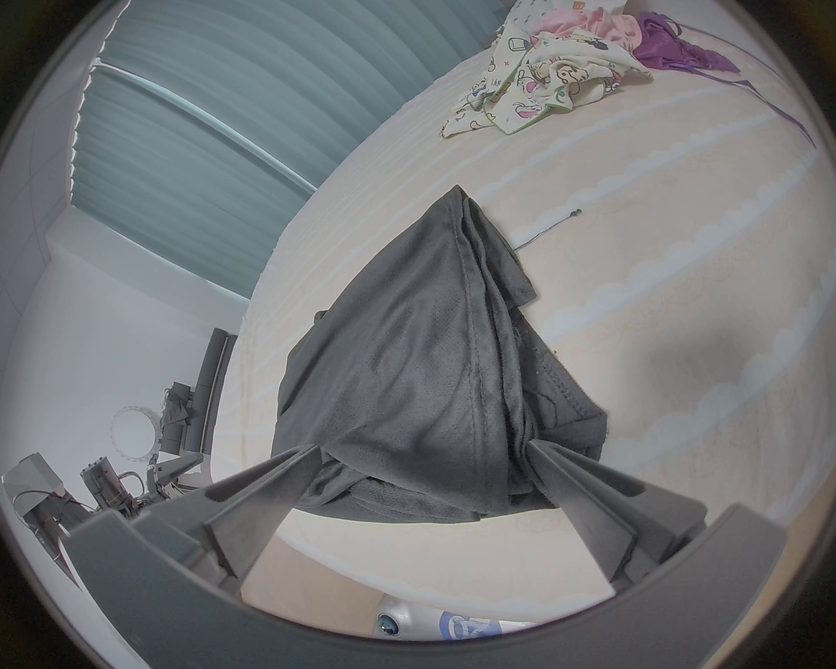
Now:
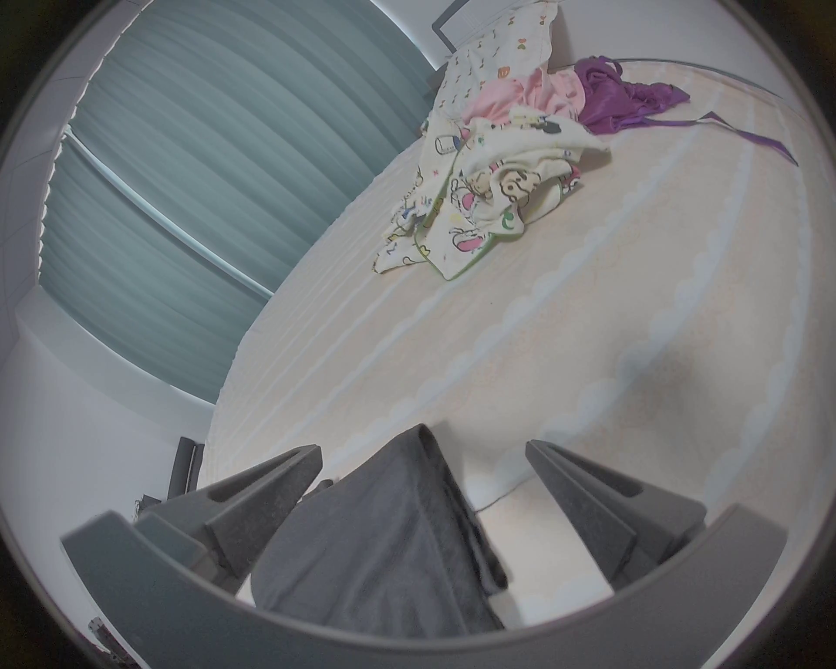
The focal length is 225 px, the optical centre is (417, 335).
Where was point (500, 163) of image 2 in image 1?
[558, 58]
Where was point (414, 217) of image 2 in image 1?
[484, 94]
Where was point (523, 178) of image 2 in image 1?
[574, 70]
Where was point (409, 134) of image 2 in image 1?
[477, 47]
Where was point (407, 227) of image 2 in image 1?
[476, 104]
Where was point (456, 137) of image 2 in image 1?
[526, 41]
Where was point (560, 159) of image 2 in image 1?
[604, 66]
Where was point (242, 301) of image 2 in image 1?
[287, 198]
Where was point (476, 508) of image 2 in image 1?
[514, 246]
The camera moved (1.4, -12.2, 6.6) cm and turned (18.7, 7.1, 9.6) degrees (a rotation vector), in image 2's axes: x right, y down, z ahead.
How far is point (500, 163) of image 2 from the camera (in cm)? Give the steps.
In image 1: (558, 58)
Lens distortion: too large to triangulate
Depth ≈ 15.7 cm
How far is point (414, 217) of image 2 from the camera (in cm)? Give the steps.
In image 1: (484, 94)
Lens distortion: too large to triangulate
Depth ≈ 27.1 cm
